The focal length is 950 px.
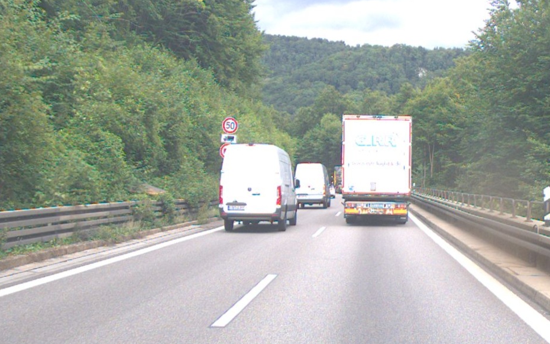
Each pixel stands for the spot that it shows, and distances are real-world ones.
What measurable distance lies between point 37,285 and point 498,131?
153 ft

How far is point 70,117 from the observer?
29193mm

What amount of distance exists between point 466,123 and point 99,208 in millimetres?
50413

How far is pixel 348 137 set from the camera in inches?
1351

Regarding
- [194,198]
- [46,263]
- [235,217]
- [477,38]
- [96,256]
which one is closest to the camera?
[46,263]

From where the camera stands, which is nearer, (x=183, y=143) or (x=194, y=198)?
(x=194, y=198)

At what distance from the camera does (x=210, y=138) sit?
47554 mm

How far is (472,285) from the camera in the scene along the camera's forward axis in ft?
48.5

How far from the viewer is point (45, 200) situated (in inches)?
827

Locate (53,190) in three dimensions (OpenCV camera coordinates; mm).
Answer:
(-4750, 378, 21441)

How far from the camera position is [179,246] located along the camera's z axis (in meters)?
23.6

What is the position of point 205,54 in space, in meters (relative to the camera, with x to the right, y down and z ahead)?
(-5.59, -9.09, 79.34)

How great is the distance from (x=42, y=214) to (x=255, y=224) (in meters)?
11.1

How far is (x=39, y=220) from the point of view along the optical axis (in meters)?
19.3

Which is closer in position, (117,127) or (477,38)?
(117,127)

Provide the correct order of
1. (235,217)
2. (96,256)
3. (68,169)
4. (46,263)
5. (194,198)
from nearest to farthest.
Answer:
(46,263) < (96,256) < (68,169) < (235,217) < (194,198)

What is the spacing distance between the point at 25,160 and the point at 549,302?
1381cm

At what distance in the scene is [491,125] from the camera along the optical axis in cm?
6708

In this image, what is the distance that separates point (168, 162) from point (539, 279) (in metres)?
25.3

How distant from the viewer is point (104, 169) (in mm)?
27907

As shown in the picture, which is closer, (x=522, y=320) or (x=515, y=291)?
(x=522, y=320)

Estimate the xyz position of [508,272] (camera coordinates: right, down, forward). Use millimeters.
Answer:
(3944, 1610, 15804)

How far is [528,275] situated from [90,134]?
1631 centimetres
